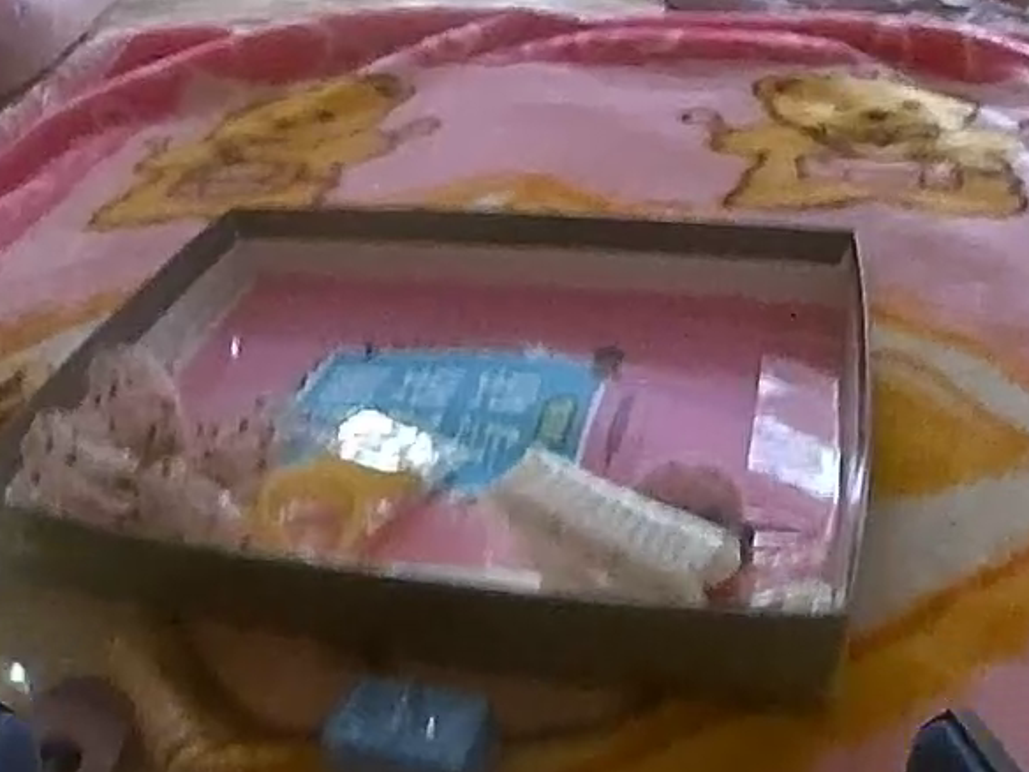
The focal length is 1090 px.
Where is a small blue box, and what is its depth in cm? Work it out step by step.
Location: (397, 739)
Opposite edges: (321, 739), (495, 743)
Apparent span = √((495 − 321)² + (743 − 739)²) = 174 px
Physical span ≈ 4.7 cm
Distance from the camera = focal length × physical span ÷ apparent span = 1090 × 4.7 ÷ 174 = 29.4 cm
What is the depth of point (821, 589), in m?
0.325
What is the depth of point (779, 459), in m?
0.379
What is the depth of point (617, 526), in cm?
31.0
